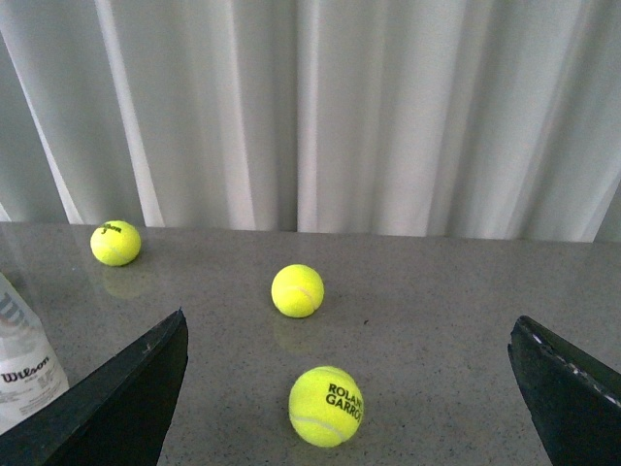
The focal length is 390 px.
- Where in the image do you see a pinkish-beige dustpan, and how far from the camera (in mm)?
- I don't see the pinkish-beige dustpan anywhere in the frame.
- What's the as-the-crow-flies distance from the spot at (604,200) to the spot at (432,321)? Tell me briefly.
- Roughly 400 millimetres in a straight line.
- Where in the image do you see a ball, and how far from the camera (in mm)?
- (326,406), 328 millimetres
